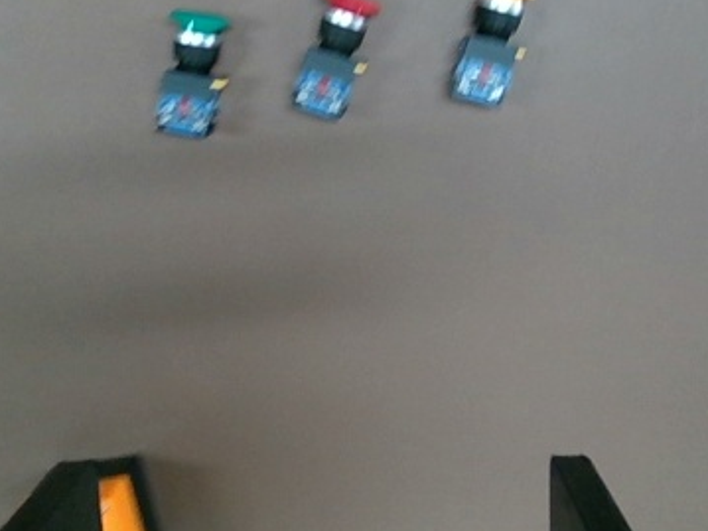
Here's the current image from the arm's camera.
**Question:** How far does the spot at 233,362 lie from the point of view of this shot?
**Answer:** 0.561 metres

**Question:** Quick check: how far is the spot at 229,147 from the spot at 233,362?
**Answer:** 0.155 metres

**Question:** Measure how far the spot at 636,206 and the spot at 133,269 are from each other.
**Answer:** 0.352 metres

**Question:** Can you tell how far the spot at 229,147 is from the camera?
**Answer:** 0.518 metres

**Question:** how far is it the spot at 470,233 to the spot at 194,64
**Answer:** 0.216 metres

**Question:** distance from camera to the spot at 636,206?
**Answer:** 0.514 metres

**Question:** depth of the spot at 525,269
**Answer:** 0.530 metres

**Question:** Could you estimate how far the spot at 194,64 is from the camera?
**Answer:** 0.485 metres

